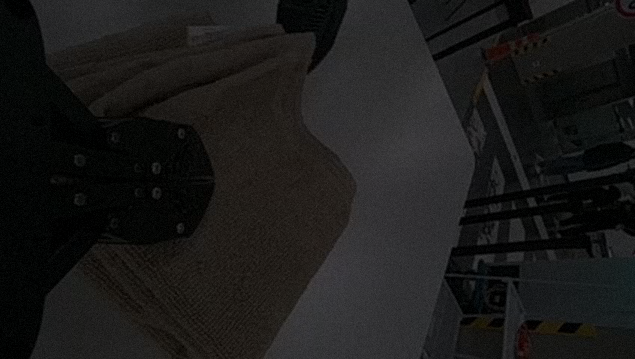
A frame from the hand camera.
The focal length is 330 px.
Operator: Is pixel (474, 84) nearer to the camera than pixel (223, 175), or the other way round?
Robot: pixel (223, 175)
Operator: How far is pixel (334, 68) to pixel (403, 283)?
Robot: 28.1 cm
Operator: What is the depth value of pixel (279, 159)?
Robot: 24.1 cm
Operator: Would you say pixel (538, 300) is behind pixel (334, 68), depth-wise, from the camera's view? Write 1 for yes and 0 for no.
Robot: 1
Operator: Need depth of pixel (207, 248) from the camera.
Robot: 18.3 cm
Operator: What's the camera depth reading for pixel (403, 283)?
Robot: 40.5 cm
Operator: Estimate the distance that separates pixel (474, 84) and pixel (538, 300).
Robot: 305.4 cm
